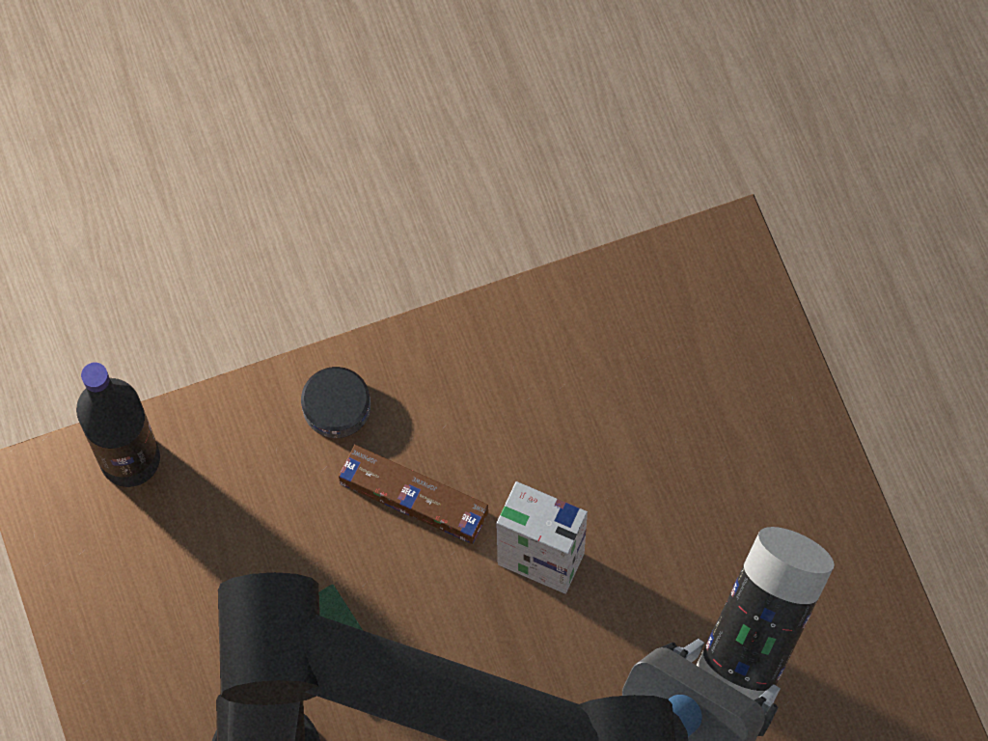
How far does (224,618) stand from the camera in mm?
2733

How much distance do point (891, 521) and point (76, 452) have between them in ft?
3.313

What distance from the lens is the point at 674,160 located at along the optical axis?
457.4cm

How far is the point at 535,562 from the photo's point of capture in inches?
128.78

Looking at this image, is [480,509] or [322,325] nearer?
[480,509]

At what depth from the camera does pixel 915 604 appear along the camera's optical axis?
3333mm

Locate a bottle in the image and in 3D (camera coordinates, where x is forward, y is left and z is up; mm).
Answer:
(117, 427), at (3210, 440, -67)

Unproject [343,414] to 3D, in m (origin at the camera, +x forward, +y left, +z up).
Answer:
(3.387, 0.185, -0.054)

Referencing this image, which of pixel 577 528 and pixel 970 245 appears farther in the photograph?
pixel 970 245

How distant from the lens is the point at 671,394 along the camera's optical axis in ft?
11.253

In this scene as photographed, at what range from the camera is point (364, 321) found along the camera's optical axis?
448.0cm

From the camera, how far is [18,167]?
458.1 centimetres

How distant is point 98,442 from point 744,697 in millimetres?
850

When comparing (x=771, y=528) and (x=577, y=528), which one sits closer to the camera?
(x=771, y=528)

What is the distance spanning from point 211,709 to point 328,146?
1512 mm

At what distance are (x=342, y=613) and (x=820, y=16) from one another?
1789mm

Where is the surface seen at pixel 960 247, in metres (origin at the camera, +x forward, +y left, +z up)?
(4.515, -0.767, 0.202)

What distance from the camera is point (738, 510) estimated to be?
11.077 ft

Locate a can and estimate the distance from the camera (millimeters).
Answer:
[336, 402], 3393 millimeters
